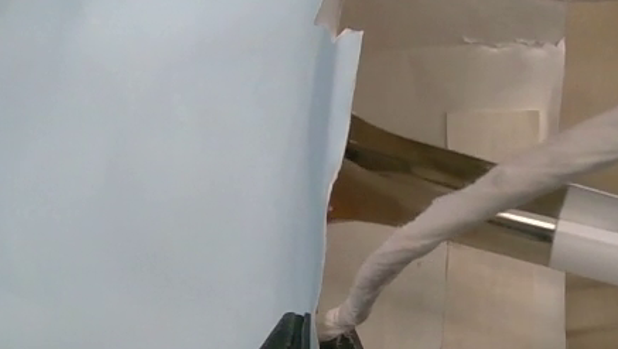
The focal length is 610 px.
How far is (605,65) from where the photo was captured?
1.154ft

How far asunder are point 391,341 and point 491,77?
0.130 meters

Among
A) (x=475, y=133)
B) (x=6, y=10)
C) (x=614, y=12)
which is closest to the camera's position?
(x=6, y=10)

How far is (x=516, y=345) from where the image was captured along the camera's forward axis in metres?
0.271

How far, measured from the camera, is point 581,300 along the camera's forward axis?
31.4cm

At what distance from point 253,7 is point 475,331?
17.4 centimetres

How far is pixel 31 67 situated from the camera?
0.233 metres

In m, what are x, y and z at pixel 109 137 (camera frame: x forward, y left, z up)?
(0.212, 0.067, 0.012)

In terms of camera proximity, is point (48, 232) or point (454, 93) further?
point (454, 93)

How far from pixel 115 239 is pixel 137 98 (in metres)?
0.048

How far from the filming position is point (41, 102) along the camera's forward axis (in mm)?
226

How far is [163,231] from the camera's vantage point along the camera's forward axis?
7.54 inches

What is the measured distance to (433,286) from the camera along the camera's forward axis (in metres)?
0.283

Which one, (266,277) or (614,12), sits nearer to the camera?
(266,277)

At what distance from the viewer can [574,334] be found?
30.9 cm

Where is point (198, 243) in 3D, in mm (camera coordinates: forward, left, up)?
(184, 33, -21)

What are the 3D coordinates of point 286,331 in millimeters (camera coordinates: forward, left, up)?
(124, 5, -33)

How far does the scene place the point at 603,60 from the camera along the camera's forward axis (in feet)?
1.159

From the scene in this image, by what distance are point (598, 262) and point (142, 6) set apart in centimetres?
17.9

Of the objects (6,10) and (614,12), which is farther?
(614,12)

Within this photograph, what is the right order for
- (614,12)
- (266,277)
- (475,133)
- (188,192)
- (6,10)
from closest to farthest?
(266,277)
(188,192)
(6,10)
(475,133)
(614,12)

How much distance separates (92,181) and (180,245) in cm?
4.4

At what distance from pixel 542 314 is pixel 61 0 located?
0.241 m
